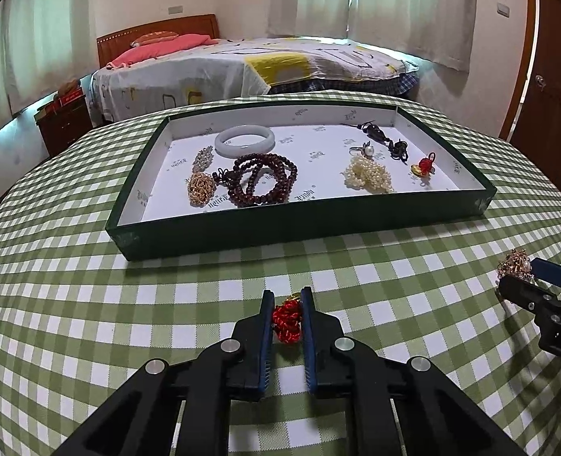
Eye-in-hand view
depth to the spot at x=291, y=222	6.2 inches
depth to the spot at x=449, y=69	43.6 inches
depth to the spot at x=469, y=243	6.7 inches
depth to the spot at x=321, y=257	6.4 inches
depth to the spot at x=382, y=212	6.5 inches
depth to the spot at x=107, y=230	5.2 inches
